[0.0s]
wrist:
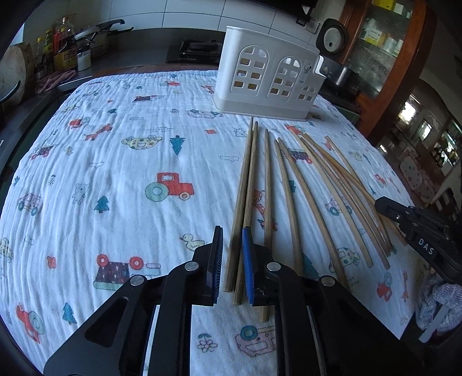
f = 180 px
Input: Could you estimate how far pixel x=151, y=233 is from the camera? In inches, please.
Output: 5.1 inches.
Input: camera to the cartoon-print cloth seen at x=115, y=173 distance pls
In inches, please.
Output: 6.1 inches.
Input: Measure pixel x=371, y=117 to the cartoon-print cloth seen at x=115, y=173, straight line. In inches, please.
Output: 49.8 inches.
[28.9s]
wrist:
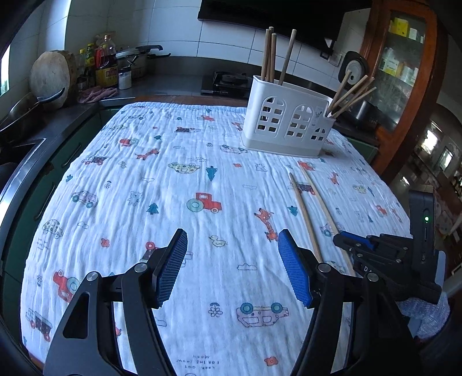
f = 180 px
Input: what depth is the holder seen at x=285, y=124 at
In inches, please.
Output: 12.6 inches.
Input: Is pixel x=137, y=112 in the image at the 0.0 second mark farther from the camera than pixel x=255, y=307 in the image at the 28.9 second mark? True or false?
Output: True.
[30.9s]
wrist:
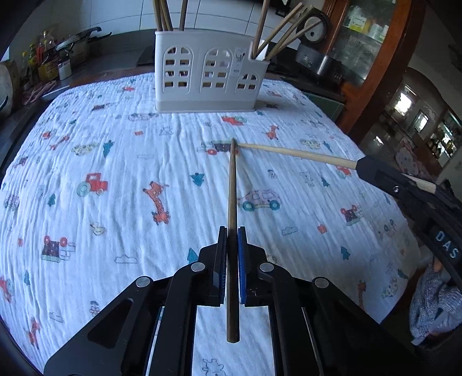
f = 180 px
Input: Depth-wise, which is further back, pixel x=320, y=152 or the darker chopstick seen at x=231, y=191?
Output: Pixel x=320, y=152.
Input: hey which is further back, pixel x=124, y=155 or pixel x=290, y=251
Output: Pixel x=124, y=155.
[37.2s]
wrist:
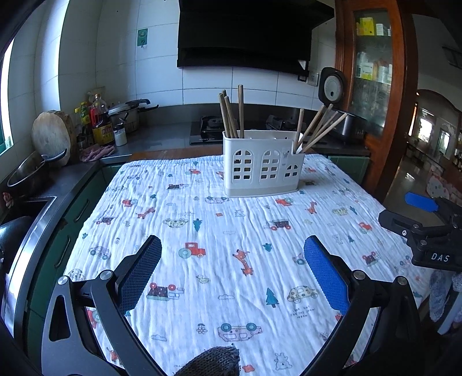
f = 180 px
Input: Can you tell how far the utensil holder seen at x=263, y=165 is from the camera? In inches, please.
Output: 15.2 inches.
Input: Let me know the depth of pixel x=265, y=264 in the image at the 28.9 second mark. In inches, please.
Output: 7.5 inches.
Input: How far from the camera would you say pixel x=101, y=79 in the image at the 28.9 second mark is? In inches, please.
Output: 21.5 inches.
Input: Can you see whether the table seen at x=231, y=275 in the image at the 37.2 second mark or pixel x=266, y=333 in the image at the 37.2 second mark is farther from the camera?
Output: The table seen at x=231, y=275 in the image at the 37.2 second mark.
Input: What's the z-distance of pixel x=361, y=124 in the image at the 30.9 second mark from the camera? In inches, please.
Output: 34.6 inches.
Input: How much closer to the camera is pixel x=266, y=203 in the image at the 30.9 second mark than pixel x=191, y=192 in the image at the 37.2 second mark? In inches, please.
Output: 9.2 inches.
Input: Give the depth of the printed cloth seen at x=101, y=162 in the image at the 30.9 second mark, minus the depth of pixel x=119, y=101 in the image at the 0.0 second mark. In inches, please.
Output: -2.5 inches.
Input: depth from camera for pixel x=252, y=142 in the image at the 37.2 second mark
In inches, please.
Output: 13.8 inches.
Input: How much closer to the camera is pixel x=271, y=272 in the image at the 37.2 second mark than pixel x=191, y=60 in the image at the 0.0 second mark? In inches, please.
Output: 10.9 inches.
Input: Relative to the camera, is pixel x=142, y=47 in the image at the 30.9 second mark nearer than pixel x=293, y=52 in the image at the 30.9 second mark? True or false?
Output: True.
